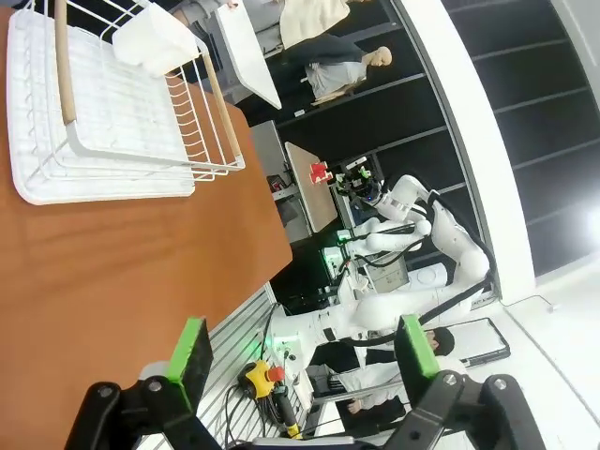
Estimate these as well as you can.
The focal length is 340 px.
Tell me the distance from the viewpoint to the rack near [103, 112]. 482 millimetres
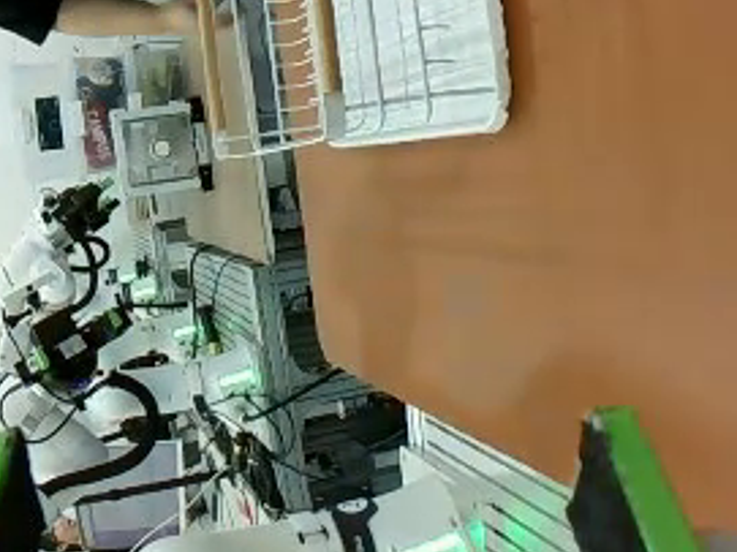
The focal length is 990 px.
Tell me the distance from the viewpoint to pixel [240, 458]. 2378 millimetres
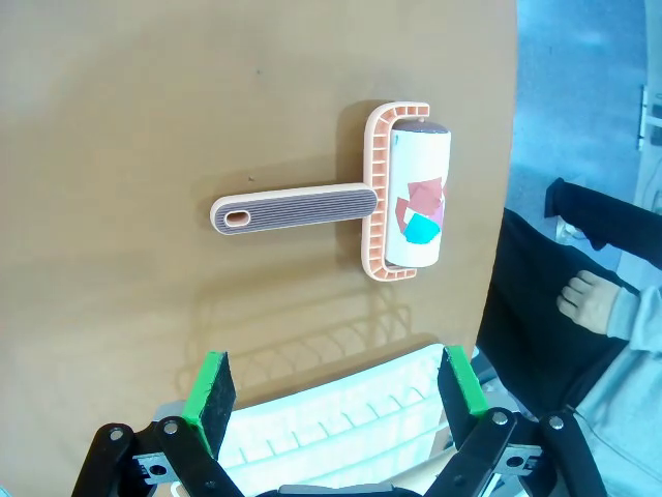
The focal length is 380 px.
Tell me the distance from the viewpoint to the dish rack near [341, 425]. 388 millimetres
